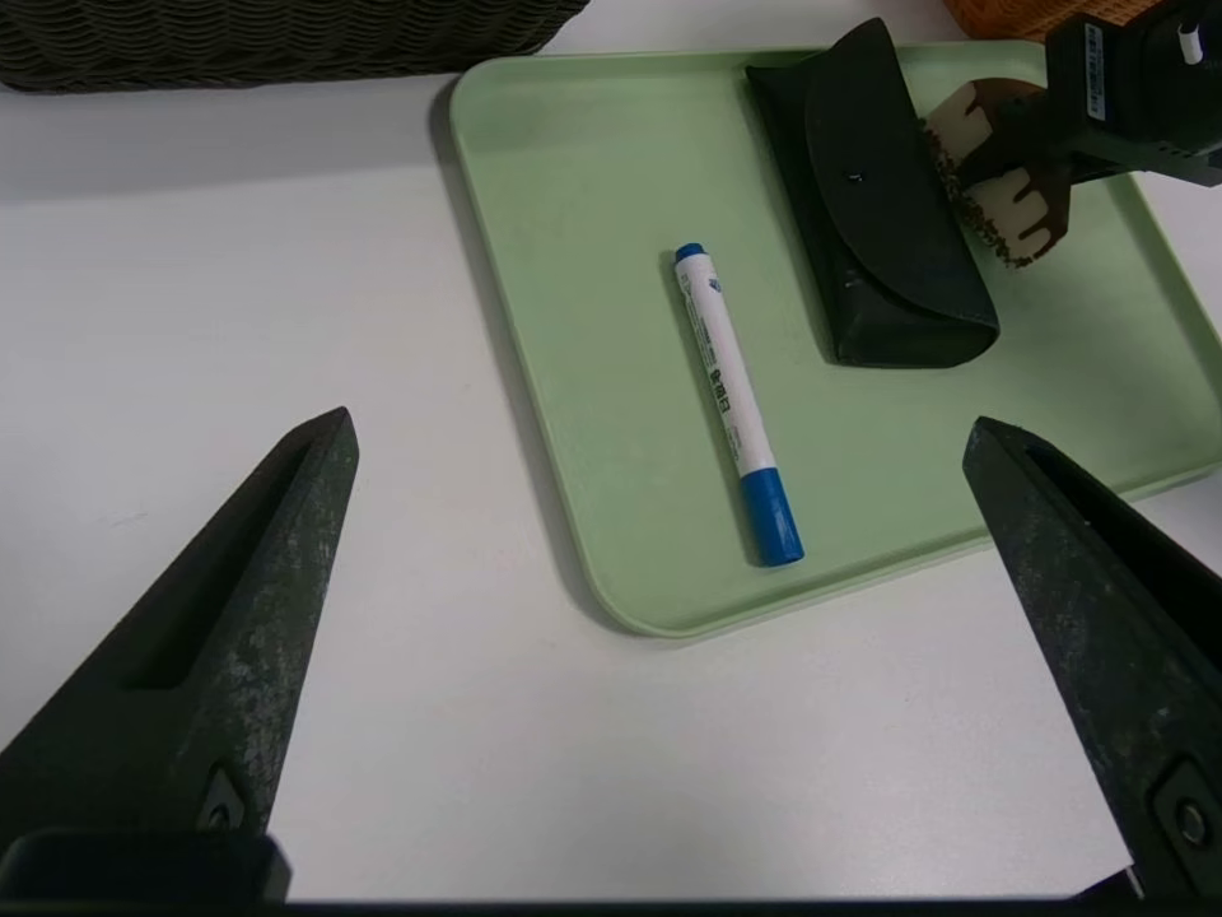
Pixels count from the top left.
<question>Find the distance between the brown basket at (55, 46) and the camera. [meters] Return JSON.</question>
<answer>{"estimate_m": 0.294}</answer>
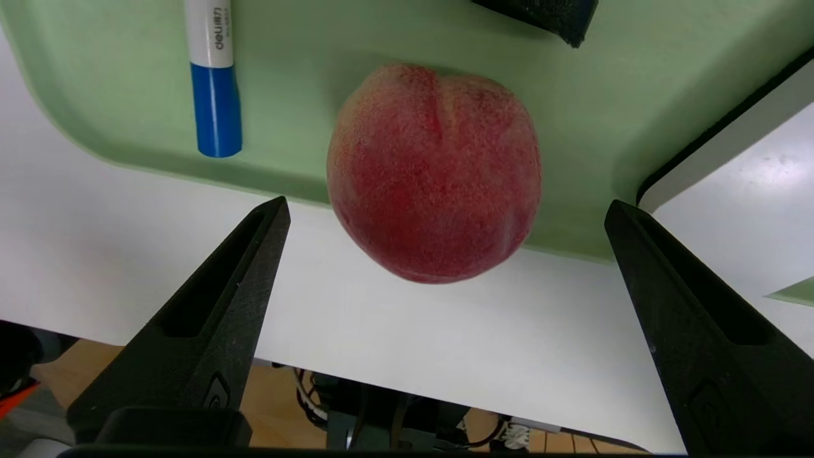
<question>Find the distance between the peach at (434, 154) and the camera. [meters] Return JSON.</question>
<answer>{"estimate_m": 0.104}</answer>
